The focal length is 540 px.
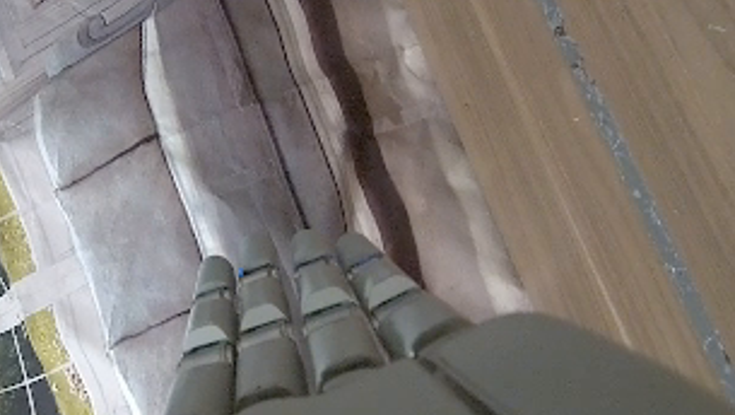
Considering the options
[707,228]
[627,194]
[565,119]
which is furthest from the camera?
[565,119]

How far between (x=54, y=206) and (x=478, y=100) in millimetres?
476

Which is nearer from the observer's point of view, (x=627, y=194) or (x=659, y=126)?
(x=659, y=126)

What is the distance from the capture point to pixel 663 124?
34.2cm

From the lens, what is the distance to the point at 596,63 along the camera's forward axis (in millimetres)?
378

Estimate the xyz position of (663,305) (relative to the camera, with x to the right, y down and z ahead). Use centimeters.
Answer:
(17.6, 6.0, 40.0)

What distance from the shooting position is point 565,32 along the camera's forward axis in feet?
1.307

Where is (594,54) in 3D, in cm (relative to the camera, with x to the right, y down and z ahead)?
(12.3, -7.9, 37.7)

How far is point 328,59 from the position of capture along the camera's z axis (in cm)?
65.0

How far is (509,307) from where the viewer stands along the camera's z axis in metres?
0.641

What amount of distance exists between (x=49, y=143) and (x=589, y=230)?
0.554 m

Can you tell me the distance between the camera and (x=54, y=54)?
689 mm

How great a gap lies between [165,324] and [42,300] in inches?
6.85

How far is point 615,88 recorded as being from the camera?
370 mm

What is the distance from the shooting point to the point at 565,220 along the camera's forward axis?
19.26 inches

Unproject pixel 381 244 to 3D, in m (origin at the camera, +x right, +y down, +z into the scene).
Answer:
(0.011, 0.041, 0.629)

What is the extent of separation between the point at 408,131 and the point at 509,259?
0.553 feet

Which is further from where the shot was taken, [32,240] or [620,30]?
[32,240]

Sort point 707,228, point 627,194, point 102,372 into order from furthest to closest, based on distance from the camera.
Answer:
point 102,372 → point 627,194 → point 707,228

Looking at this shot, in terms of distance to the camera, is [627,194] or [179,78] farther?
[179,78]

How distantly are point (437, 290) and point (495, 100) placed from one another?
7.78 inches

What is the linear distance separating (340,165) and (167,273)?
0.742ft

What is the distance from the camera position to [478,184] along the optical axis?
65.2 cm
